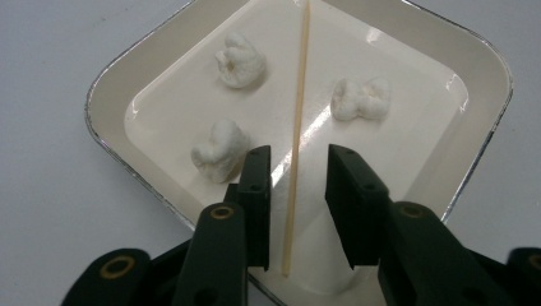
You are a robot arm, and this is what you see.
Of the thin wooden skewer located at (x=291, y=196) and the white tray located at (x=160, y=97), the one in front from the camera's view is the thin wooden skewer.
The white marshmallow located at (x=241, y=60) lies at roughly 127 millimetres from the camera.
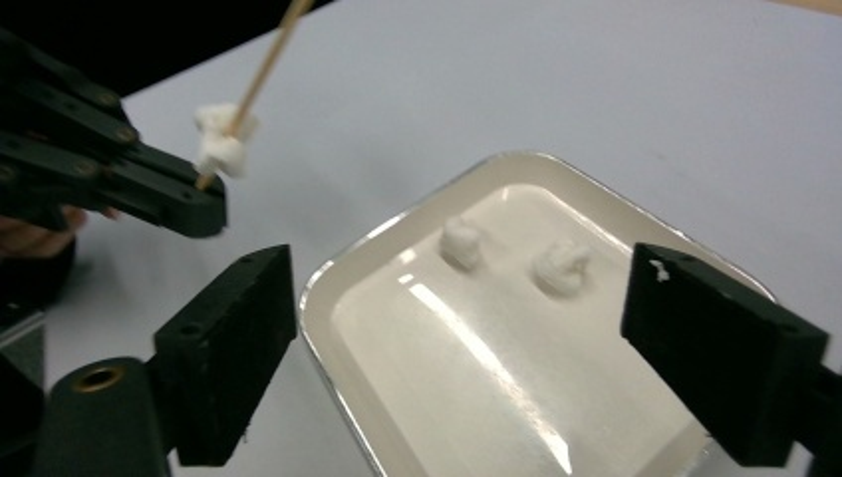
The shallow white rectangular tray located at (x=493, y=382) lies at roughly 171 millimetres from the camera.
